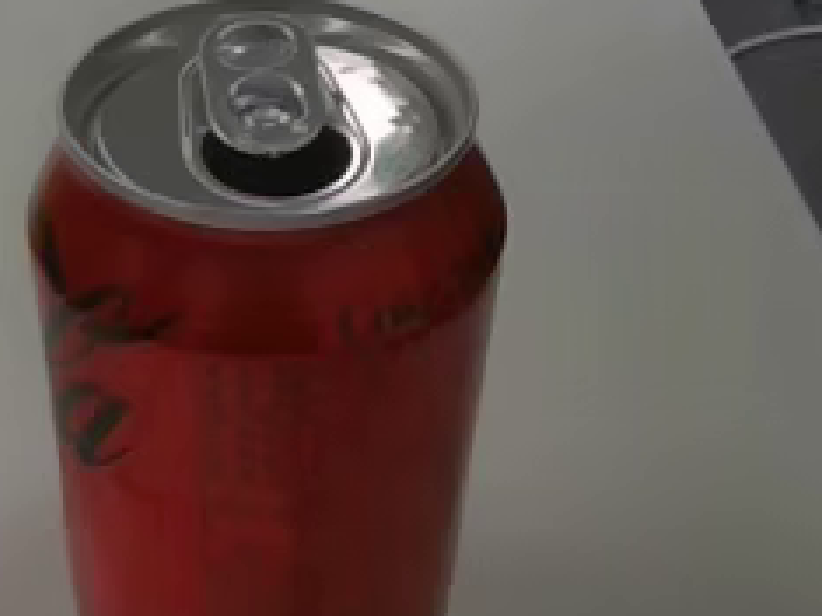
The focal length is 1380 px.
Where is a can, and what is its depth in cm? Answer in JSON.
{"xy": [264, 302], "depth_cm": 16.5}
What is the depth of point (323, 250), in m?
0.17
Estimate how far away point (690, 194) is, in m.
0.37
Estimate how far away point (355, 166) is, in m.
0.17
